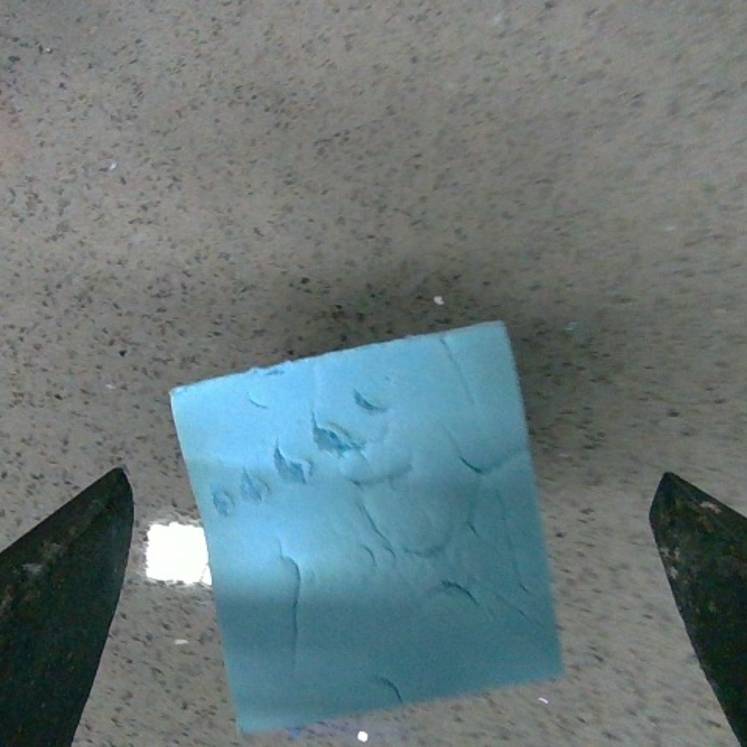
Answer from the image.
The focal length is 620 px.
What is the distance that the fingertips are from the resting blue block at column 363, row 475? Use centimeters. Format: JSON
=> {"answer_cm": 0.7}
